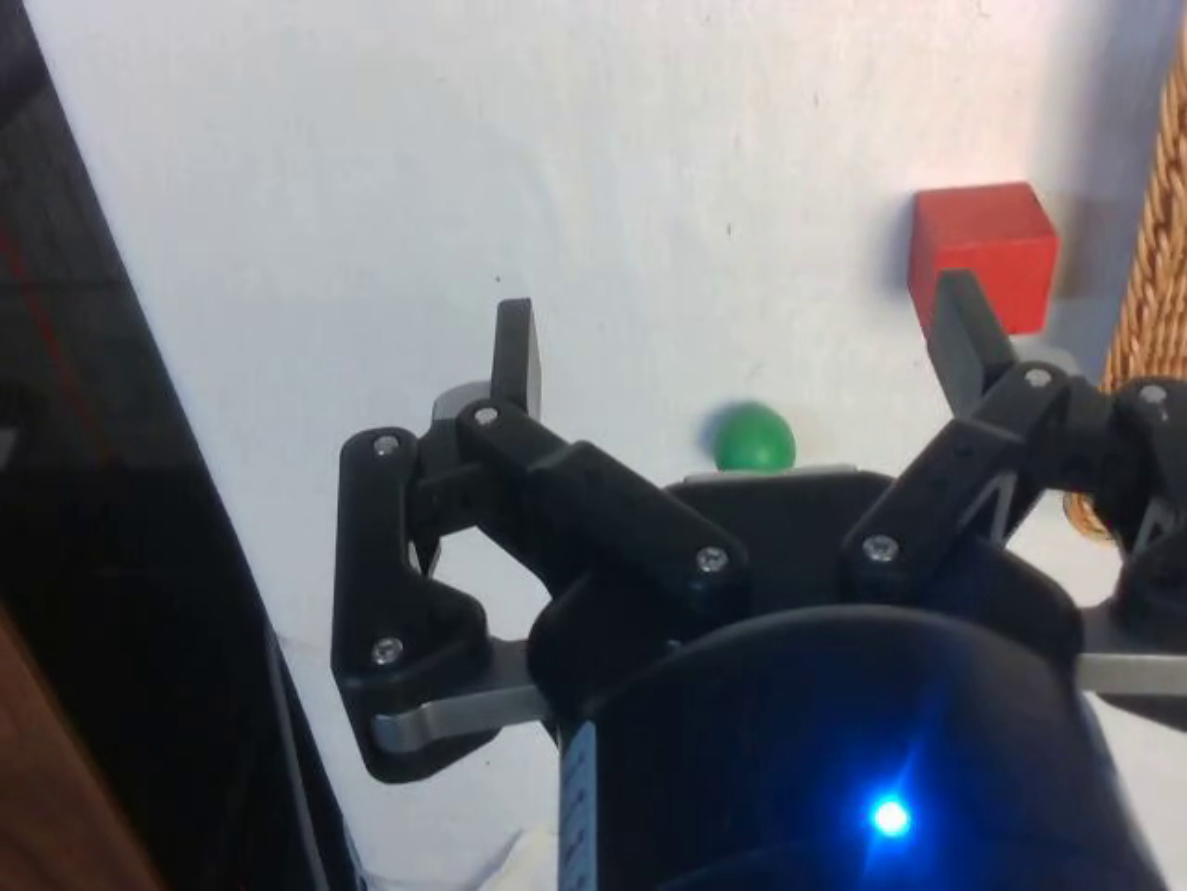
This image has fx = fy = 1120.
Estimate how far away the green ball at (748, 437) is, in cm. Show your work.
True size ≈ 3.9 cm
Endpoints: (714, 437), (792, 437)
Size in the image = 792 − 714 = 78 px
Depth = focal length × true size ÷ size in the image = 1120 × 3.9 ÷ 78 = 56.0 cm
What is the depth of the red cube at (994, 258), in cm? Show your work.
True size ≈ 6.5 cm
Endpoints: (909, 258), (1056, 258)
Size in the image = 1056 − 909 = 147 px
Depth = focal length × true size ÷ size in the image = 1120 × 6.5 ÷ 147 = 49.5 cm
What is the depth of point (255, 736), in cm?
131.7
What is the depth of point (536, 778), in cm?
82.6
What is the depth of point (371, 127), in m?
0.498
